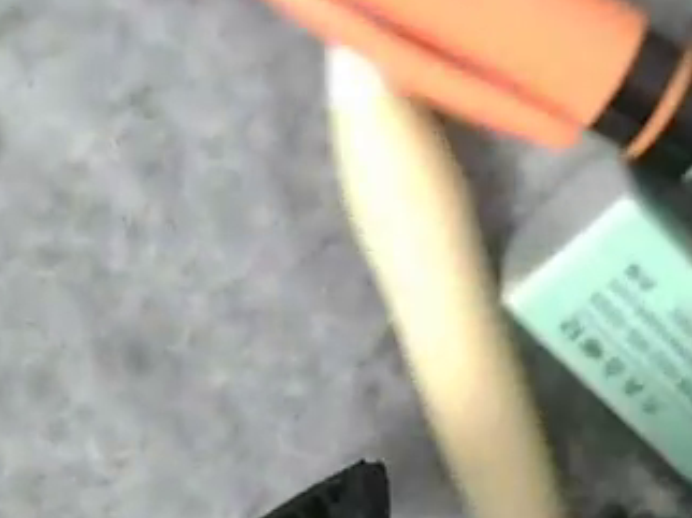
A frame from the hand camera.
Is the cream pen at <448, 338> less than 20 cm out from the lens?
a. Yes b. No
a
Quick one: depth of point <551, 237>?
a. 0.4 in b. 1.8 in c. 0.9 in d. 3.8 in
d
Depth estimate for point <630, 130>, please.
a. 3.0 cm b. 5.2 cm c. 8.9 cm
c
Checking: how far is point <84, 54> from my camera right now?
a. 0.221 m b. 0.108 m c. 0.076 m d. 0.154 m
b
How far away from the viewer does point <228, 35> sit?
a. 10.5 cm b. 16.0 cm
a
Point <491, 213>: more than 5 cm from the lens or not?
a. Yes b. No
a
